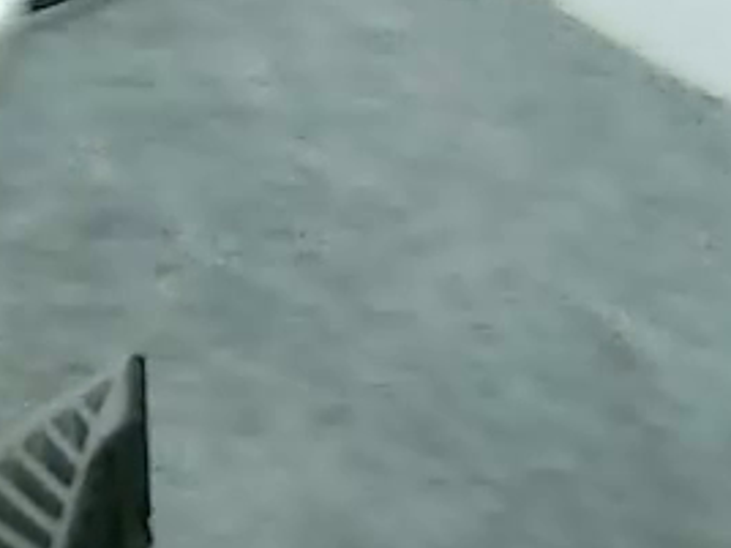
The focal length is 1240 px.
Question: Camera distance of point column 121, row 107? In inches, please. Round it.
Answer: It's roughly 9 in from the lens.

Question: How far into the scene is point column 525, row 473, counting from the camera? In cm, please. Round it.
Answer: I'd say 25 cm.

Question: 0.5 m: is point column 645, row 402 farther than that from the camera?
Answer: No

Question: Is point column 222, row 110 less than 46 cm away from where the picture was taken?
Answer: Yes

